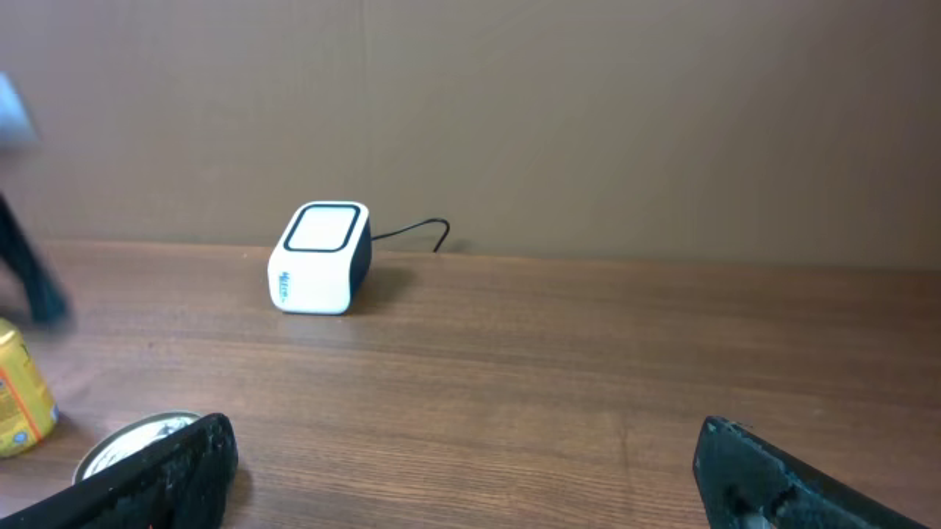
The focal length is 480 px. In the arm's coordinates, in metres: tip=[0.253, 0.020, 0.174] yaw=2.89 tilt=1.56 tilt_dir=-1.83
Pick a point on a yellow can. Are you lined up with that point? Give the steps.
Yellow can: at (27, 404)
Going straight down, the gripper lands: below the image
Error right in the image ≈ -0.317 m
Error up in the image ≈ 0.191 m
Image right, in the arm's axes = (cos(yaw), sin(yaw)) = (cos(2.89), sin(2.89)) = (-0.969, 0.249)
Image up, in the arm's axes = (-sin(yaw), cos(yaw)) = (-0.249, -0.969)
Move = error right * image right + error up * image up = -0.317 * (-0.969, 0.249) + 0.191 * (-0.249, -0.969) = (0.260, -0.264) m
Goal = tip + move = (0.253, 0.020) + (0.260, -0.264) = (0.513, -0.244) m
Length of the move = sqrt(0.260^2 + (-0.264)^2) = 0.371 m
Lined up (within 0.02 m)? 0.371 >= 0.02, so no
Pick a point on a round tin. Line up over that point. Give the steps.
Round tin: at (128, 440)
Going straight down, the gripper lands: below the image
Error right in the image ≈ -0.221 m
Error up in the image ≈ 0.158 m
Image right, in the arm's axes = (cos(yaw), sin(yaw)) = (cos(2.89), sin(2.89)) = (-0.969, 0.249)
Image up, in the arm's axes = (-sin(yaw), cos(yaw)) = (-0.249, -0.969)
Move = error right * image right + error up * image up = -0.221 * (-0.969, 0.249) + 0.158 * (-0.249, -0.969) = (0.175, -0.208) m
Goal = tip + move = (0.253, 0.020) + (0.175, -0.208) = (0.428, -0.188) m
Length of the move = sqrt(0.175^2 + (-0.208)^2) = 0.272 m
Lined up before moving (within 0.02 m)? 0.272 >= 0.02, so no
